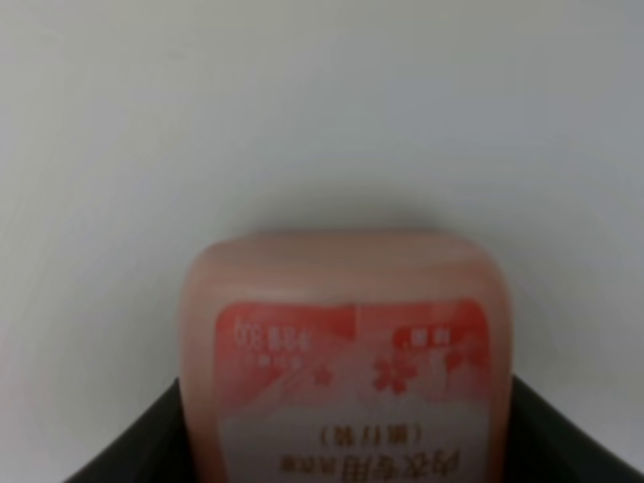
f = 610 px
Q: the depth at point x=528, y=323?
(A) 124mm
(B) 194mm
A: A
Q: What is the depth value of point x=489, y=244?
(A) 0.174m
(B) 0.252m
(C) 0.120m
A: C
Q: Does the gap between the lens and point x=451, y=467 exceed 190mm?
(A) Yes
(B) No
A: B
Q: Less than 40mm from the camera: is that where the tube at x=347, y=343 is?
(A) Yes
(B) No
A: B
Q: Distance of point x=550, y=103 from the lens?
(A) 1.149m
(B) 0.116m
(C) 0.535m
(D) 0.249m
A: B
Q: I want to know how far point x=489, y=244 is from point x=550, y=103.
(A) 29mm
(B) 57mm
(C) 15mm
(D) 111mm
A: A
